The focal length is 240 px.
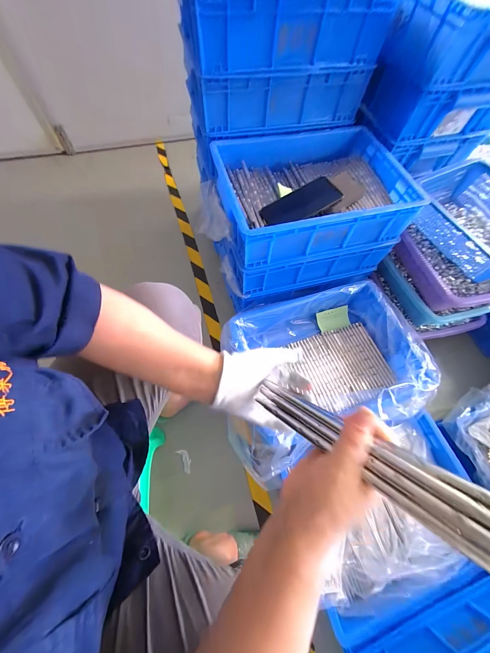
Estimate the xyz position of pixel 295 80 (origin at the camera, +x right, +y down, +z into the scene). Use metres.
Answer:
(0.110, -0.541, 0.528)

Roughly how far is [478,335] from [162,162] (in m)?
1.530

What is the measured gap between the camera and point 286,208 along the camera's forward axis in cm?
53.6

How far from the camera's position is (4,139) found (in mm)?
1064

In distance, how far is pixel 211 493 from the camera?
1.943ft

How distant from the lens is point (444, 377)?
2.865 ft

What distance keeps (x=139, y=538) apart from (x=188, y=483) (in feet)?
1.061

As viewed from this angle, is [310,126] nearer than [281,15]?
No

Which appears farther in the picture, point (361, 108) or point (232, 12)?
point (361, 108)

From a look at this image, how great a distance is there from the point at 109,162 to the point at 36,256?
1.317 m

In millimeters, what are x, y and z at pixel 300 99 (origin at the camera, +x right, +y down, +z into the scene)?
(132, -538, 568)

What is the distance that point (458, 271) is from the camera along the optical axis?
592 millimetres

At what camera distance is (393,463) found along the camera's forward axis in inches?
6.79

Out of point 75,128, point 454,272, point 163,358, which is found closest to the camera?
point 163,358

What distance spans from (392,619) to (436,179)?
0.975 meters

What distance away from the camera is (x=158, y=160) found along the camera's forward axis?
1.228 meters

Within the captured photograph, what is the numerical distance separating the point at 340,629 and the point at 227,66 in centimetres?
111.9

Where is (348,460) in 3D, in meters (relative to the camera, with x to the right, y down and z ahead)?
(0.076, 0.099, 0.177)

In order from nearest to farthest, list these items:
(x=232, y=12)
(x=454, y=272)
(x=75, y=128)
(x=232, y=12), (x=454, y=272), (x=75, y=128)

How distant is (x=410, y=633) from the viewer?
0.426 m

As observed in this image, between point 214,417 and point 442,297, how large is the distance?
26.03 inches

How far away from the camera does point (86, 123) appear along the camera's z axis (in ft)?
3.604

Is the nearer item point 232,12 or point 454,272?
point 232,12
